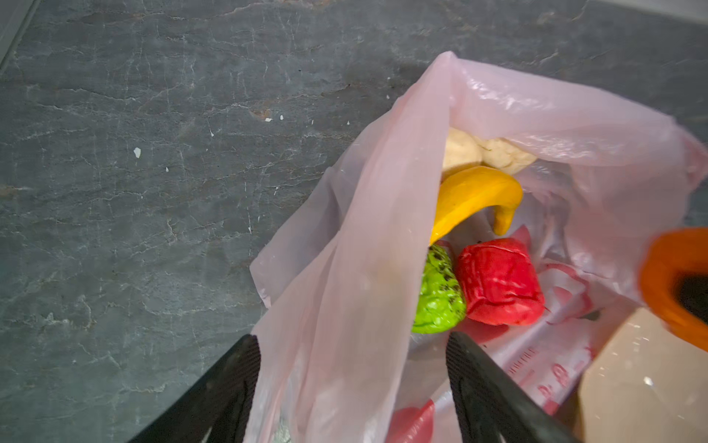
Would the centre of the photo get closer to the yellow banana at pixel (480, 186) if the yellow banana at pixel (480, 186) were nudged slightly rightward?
no
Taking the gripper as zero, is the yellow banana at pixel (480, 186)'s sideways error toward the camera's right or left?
right
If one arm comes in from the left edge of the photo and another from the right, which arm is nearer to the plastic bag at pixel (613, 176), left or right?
right
